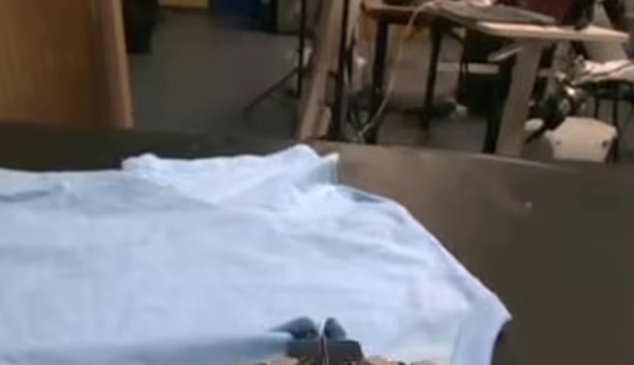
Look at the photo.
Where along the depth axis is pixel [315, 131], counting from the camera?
2.56 m.

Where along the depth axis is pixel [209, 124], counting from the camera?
3.17 m.

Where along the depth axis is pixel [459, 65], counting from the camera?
3.81 m.

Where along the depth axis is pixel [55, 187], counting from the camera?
0.39 m.

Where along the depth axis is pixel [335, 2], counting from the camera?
2.32 m.

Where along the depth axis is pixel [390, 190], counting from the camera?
0.44 m.

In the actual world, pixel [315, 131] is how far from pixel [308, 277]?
2.27 m.

